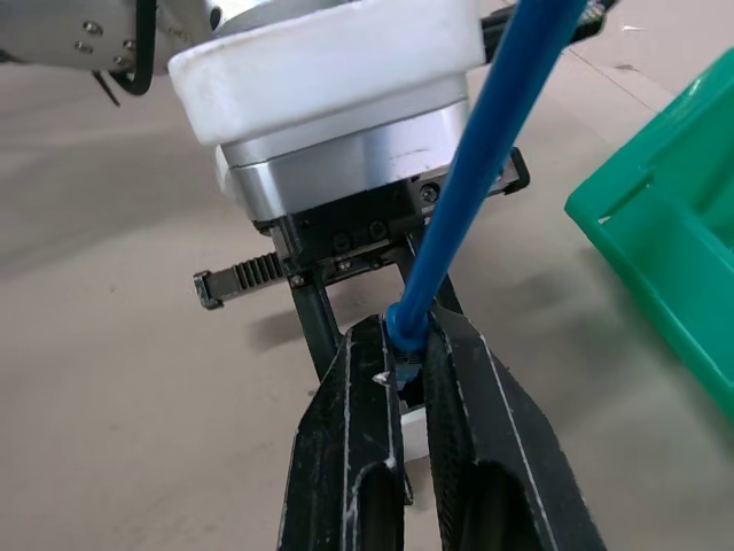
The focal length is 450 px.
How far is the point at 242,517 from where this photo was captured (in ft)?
0.446

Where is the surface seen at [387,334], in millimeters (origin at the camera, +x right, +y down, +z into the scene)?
(5, 11, 85)

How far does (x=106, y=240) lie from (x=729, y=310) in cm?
23.7

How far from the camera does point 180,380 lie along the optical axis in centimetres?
16.2

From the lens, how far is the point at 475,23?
80mm

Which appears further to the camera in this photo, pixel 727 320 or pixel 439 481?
pixel 727 320

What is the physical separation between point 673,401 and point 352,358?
12.8cm

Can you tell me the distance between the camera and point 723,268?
0.130m

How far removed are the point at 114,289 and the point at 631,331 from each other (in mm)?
202

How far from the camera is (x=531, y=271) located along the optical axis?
0.588 feet

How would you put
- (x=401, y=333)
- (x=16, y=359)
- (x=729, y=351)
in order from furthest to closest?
(x=16, y=359)
(x=729, y=351)
(x=401, y=333)

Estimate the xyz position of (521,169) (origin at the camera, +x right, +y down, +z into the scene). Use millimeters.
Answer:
(53, -35, 150)

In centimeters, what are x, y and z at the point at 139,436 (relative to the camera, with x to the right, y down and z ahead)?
(-7.5, 5.4, 15.1)

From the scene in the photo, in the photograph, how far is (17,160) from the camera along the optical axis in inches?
9.61

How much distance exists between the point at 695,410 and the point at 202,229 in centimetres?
20.0

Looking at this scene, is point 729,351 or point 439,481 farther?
point 729,351

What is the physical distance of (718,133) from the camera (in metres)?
0.137

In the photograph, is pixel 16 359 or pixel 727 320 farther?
pixel 16 359

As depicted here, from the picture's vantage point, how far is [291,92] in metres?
0.077

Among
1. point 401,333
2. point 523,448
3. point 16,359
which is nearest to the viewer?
point 523,448

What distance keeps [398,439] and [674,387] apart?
131 mm

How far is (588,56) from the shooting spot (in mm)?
271

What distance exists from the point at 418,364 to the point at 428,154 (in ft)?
0.140
